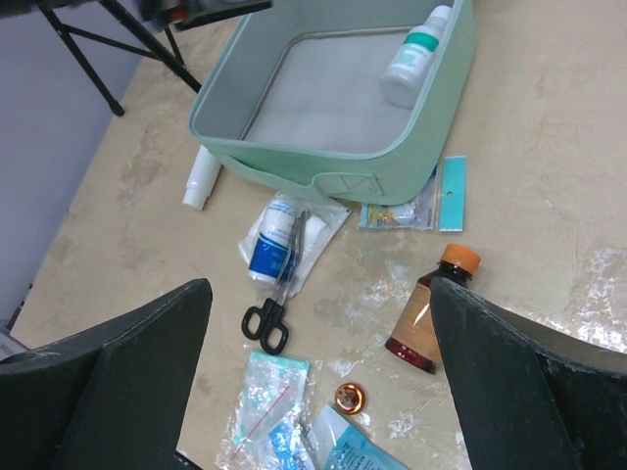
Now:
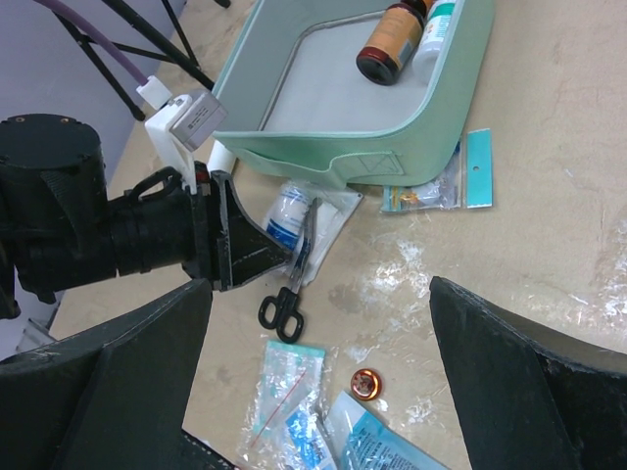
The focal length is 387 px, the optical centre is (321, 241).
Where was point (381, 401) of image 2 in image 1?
[364, 415]
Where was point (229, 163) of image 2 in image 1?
[214, 168]
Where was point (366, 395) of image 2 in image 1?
[350, 408]
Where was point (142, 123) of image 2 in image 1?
[121, 119]
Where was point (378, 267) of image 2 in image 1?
[364, 283]
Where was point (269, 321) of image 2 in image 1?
[253, 332]
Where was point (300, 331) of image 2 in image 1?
[284, 343]
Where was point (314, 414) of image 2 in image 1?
[298, 427]
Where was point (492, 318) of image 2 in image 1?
on the gripper
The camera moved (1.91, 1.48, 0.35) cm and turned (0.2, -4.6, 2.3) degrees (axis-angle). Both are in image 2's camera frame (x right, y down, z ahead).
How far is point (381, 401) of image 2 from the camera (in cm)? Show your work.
Match in image 1: (364, 415)
Lens distortion: small
With the camera's turn undone = (364, 415) rotated by (-0.2, 4.6, -2.3) degrees = (403, 416)
Parallax in x = 403 - 381 = 22 px
Pixels from centre = 403 - 321 = 82 px
Depth = (focal length * move right - pixels from centre * move ahead) / parallax = (387 * 1.91 - 82 * 0.35) / 22 = (739.17 - 28.7) / 22 = 710.47 / 22 = 32.3 cm
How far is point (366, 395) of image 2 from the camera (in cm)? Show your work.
Match in image 1: (350, 408)
Lens distortion: small
With the camera's turn undone = (350, 408) rotated by (-0.2, 4.6, -2.3) degrees = (388, 409)
Parallax in x = 388 - 366 = 22 px
Pixels from centre = 388 - 321 = 67 px
Depth = (focal length * move right - pixels from centre * move ahead) / parallax = (387 * 1.91 - 67 * 0.35) / 22 = (739.17 - 23.45) / 22 = 715.72 / 22 = 32.5 cm
